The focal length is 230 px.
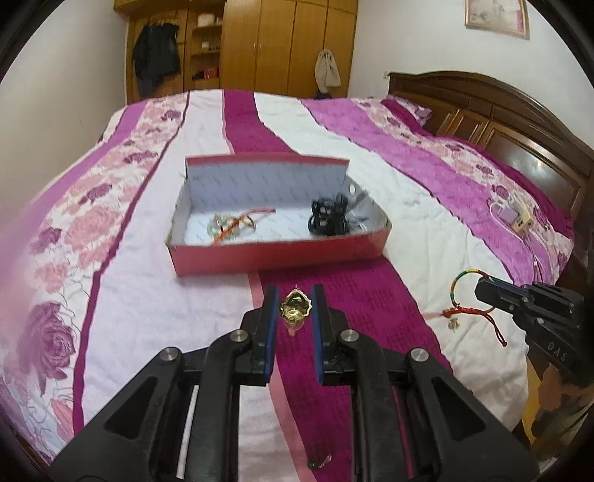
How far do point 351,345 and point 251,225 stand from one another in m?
0.267

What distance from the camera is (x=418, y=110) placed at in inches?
50.42

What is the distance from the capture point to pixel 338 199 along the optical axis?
0.323 metres

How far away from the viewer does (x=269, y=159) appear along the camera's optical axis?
1.111 ft

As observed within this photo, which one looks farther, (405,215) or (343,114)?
(343,114)

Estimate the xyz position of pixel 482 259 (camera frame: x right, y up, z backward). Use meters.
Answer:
(0.345, -0.043, -0.309)

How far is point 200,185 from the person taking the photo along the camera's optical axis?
334 mm

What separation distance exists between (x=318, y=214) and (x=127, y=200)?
341mm

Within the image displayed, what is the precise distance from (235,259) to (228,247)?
1.9 centimetres

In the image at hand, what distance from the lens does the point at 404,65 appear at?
146.1 cm

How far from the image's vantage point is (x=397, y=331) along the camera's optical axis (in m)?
0.210

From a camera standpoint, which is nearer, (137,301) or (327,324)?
(327,324)

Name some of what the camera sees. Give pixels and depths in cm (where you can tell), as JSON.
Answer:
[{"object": "small green earring", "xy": [319, 462]}, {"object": "gold pearl earring", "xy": [294, 309], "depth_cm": 11.5}, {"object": "pink box", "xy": [281, 254], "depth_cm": 24.4}, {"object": "coloured bracelet", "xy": [232, 226]}, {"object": "wooden headboard", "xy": [501, 111]}]

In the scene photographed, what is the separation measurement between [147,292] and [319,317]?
20.8 centimetres

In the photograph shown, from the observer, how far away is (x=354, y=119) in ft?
3.693

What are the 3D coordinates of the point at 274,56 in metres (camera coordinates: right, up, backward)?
(-0.212, 2.020, -1.975)

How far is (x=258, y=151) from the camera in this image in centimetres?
58.4

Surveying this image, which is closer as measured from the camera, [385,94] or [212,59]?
[385,94]
